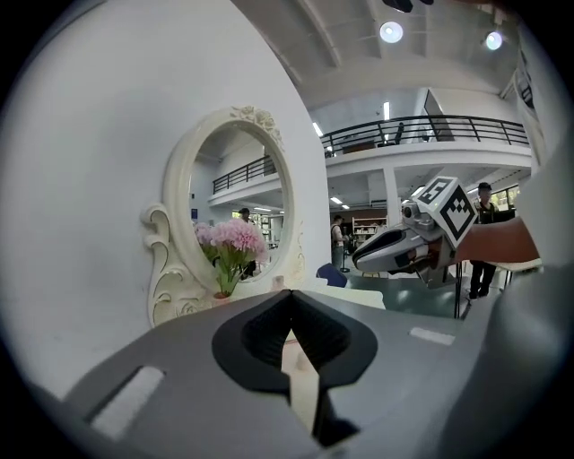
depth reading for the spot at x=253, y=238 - 10.4 inches
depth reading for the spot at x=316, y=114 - 133.2 inches
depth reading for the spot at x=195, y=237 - 10.4 inches
